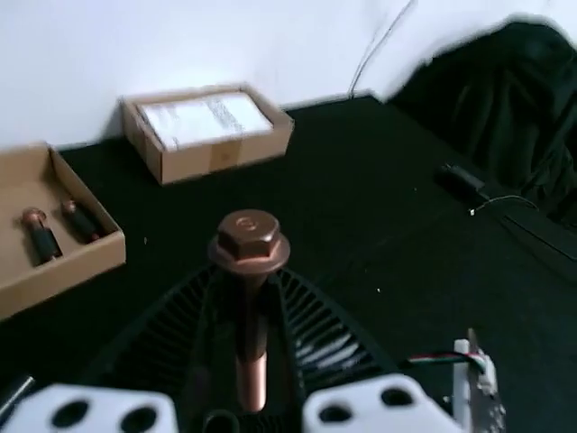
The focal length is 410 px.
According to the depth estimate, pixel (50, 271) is 30.3 cm from the camera.
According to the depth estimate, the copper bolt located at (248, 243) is 11.2 cm from the camera.
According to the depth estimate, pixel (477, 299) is 43.0 cm from the camera.
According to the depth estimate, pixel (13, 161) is 37.9 cm from the camera.
